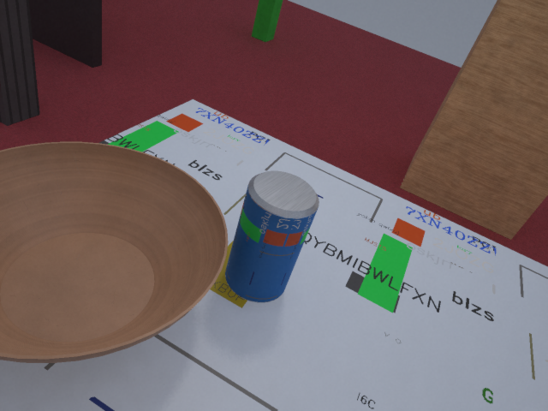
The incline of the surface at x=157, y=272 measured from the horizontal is 42°.
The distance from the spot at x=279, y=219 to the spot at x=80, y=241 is 0.21 m.
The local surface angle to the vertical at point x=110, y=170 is 35°.
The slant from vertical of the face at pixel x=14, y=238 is 46°.
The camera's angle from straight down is 54°.
